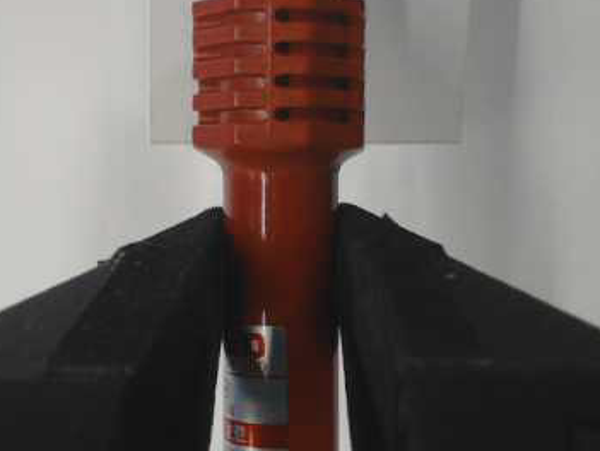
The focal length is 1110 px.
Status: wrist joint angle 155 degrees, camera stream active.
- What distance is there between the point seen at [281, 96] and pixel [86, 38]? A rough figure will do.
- ~7 cm
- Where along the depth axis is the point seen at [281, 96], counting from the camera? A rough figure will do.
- ~15 cm
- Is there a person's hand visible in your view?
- No, there isn't.
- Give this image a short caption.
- Red slotted cylinder between black gripper fingers
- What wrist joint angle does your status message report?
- The reported wrist joint angle is 155 degrees.
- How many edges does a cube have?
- A cube has 12 edges.
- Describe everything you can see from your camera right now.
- A red cylindrical object with a wider, slotted top stands upright between two black gripper fingers. A silver and red label is visible on its lower part. Behind it is a plain pale background with a faint rectangular panel near the top.
